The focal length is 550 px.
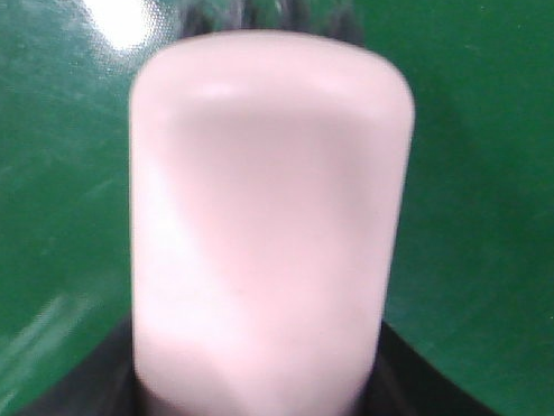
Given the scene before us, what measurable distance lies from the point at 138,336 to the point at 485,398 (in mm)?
189

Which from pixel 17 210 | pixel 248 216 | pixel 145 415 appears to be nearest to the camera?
pixel 248 216

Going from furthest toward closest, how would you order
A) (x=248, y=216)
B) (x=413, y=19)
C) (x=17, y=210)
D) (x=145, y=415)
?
1. (x=17, y=210)
2. (x=413, y=19)
3. (x=145, y=415)
4. (x=248, y=216)

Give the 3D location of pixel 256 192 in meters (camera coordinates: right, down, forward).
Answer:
(-0.003, -0.002, 0.079)

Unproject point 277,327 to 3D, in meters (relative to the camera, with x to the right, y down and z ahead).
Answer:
(0.000, 0.019, 0.087)

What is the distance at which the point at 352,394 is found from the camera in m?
0.098

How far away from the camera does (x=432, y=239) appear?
0.217m

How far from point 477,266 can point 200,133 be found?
0.564 feet

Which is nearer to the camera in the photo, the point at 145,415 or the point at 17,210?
the point at 145,415

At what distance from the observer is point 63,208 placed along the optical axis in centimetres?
21.5

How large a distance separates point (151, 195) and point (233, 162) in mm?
15

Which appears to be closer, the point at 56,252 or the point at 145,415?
the point at 145,415

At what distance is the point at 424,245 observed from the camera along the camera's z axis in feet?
0.715

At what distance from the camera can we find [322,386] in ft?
0.306

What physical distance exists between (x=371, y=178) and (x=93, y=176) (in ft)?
0.506

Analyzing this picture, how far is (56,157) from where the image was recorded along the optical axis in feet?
0.683

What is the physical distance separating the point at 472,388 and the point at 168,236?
19.6 cm

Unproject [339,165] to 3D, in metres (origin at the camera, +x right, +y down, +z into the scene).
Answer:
(0.009, -0.006, 0.079)

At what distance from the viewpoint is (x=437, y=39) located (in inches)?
7.61

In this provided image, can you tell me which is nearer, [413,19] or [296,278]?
[296,278]

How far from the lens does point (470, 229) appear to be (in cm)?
21.6

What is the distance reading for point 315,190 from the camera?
7.9 cm

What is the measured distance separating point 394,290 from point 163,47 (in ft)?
0.421
